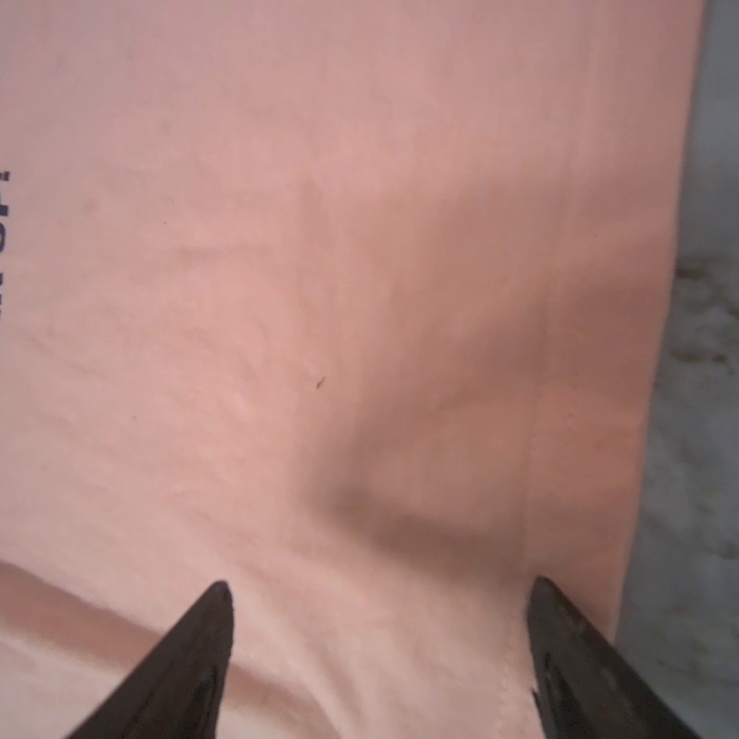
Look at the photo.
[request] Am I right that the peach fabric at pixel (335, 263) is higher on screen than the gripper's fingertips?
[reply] Yes.
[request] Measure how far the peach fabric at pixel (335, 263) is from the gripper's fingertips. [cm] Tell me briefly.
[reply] Estimated at 7.9 cm.
